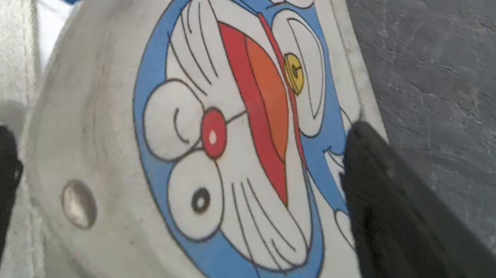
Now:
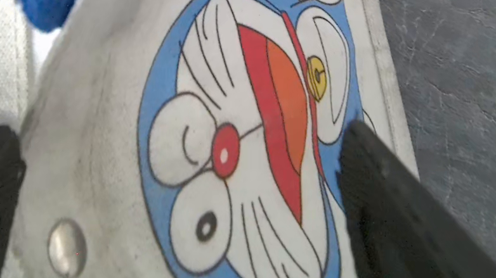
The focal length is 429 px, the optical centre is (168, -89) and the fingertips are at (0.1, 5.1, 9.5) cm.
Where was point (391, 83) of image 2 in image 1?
[363, 82]
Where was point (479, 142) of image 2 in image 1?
[459, 139]
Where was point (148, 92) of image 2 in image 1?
[142, 75]
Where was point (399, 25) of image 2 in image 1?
[379, 29]
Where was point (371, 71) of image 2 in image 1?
[345, 71]
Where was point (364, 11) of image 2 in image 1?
[334, 16]
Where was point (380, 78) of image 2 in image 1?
[354, 77]
